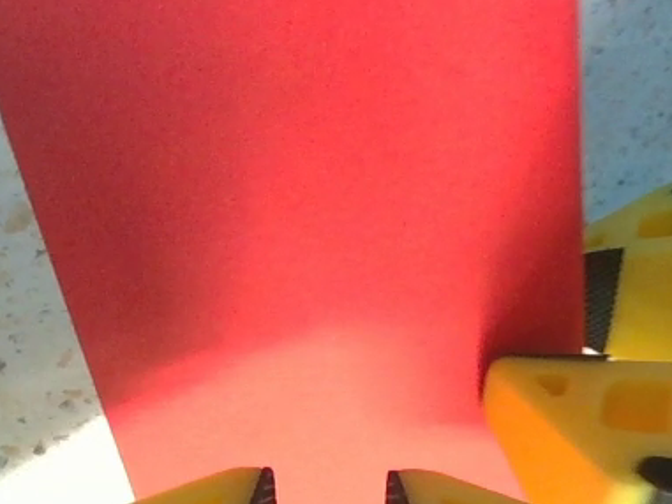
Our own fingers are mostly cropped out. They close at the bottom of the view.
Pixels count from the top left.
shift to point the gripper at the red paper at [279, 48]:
left by 0.8 cm / up by 5.3 cm
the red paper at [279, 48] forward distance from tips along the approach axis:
3.9 cm
